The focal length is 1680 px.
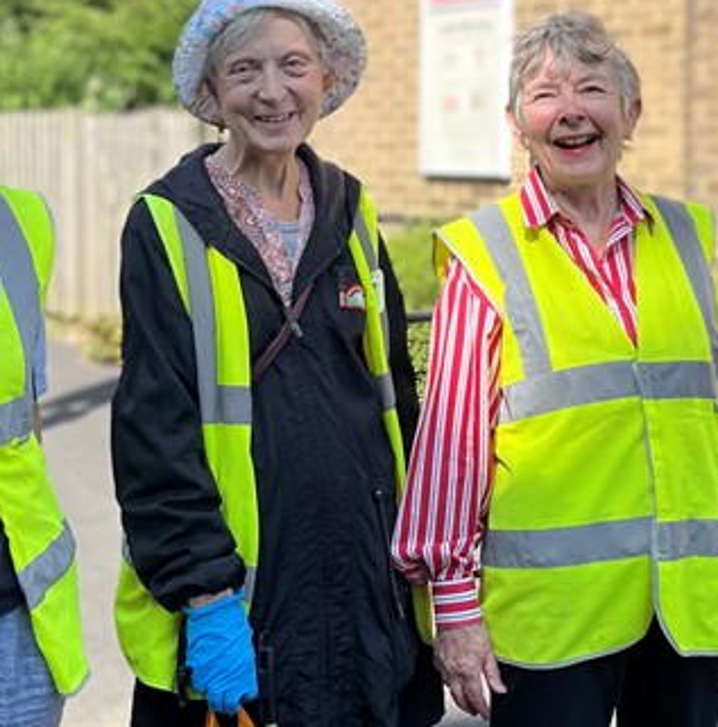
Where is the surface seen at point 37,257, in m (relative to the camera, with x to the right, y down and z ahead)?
(-0.49, -0.16, 2.56)

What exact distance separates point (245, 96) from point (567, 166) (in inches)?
21.4

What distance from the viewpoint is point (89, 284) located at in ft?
47.3

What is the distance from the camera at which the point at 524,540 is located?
275 centimetres

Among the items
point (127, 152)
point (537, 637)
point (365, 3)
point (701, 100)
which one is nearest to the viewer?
point (537, 637)

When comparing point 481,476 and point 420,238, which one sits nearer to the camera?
point 481,476

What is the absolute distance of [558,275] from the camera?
2.80 metres

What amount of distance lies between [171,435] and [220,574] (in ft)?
0.75

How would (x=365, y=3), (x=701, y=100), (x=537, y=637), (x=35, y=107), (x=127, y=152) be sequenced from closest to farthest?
(x=537, y=637) → (x=701, y=100) → (x=365, y=3) → (x=127, y=152) → (x=35, y=107)

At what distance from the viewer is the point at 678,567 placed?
9.11 ft

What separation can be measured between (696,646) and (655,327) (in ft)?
1.75

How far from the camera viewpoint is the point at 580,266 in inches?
112

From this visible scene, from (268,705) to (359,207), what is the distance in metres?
0.88

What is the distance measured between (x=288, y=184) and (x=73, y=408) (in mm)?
7946

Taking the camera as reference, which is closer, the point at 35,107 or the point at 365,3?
the point at 365,3

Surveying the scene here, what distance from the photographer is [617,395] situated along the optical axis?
2.76 metres

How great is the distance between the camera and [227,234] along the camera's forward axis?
107 inches

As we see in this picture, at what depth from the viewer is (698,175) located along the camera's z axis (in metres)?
8.97

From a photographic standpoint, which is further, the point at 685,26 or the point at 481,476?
the point at 685,26

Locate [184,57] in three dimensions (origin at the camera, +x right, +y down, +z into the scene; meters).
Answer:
(-0.30, -0.52, 2.86)

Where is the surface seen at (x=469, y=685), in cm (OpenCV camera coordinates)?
(18, 52, 271)

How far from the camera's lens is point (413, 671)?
9.56ft

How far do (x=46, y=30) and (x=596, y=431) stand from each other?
1981 centimetres
